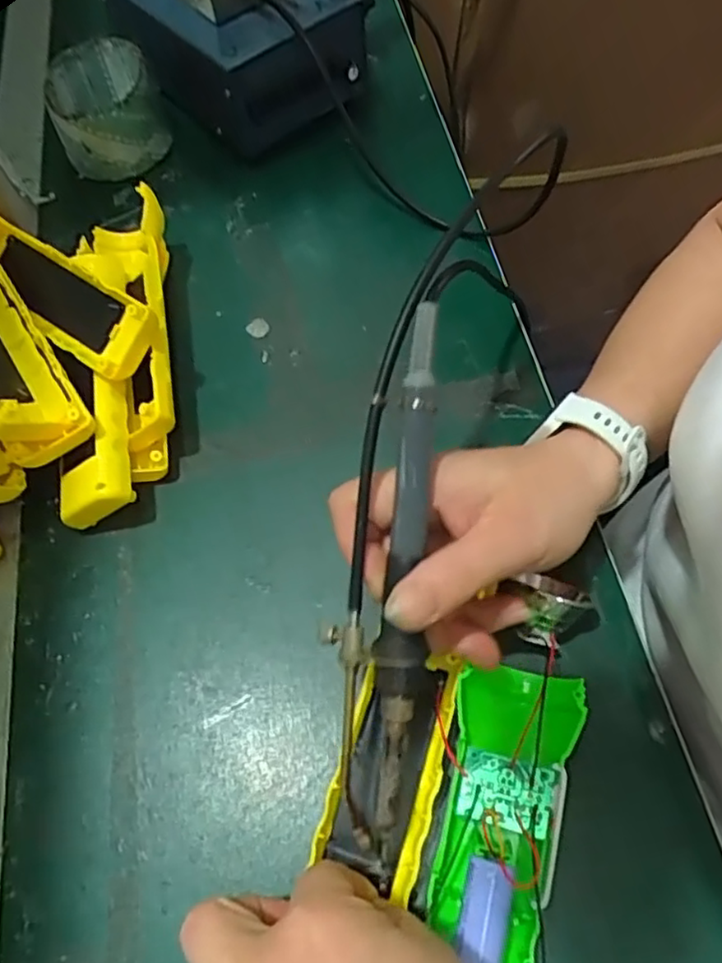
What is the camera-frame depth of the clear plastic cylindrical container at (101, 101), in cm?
47.3
